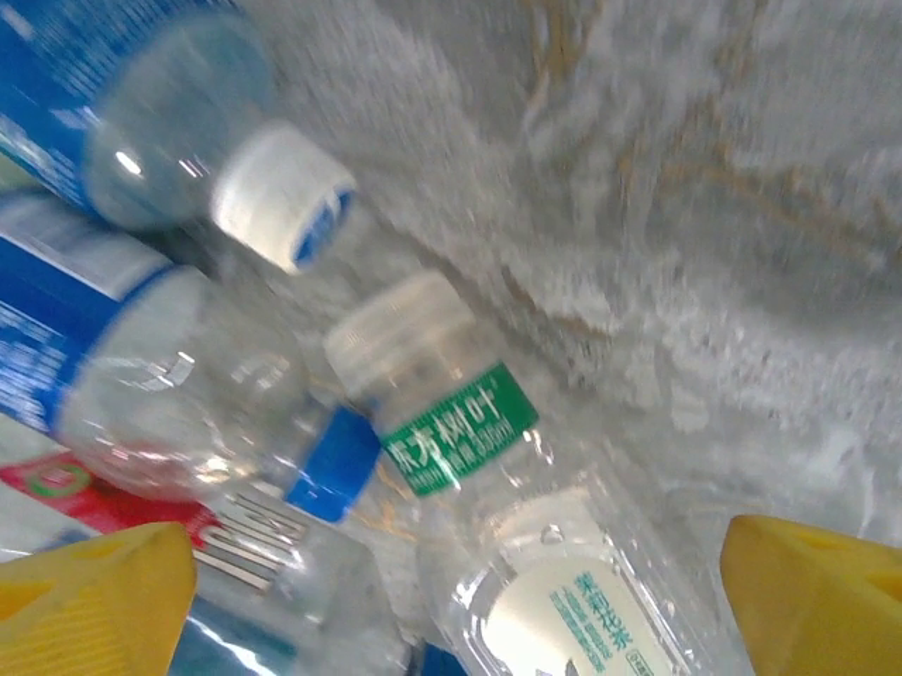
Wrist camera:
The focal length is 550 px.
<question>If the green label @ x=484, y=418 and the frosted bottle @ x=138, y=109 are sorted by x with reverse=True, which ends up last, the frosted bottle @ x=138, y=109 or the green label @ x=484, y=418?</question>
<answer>the frosted bottle</answer>
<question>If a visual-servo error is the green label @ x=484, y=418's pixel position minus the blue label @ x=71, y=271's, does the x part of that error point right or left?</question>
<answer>right</answer>
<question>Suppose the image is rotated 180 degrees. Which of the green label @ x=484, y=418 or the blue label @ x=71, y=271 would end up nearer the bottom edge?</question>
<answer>the blue label</answer>
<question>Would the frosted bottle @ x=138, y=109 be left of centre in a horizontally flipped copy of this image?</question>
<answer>no</answer>
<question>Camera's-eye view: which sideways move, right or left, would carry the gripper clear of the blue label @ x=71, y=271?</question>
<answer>right</answer>
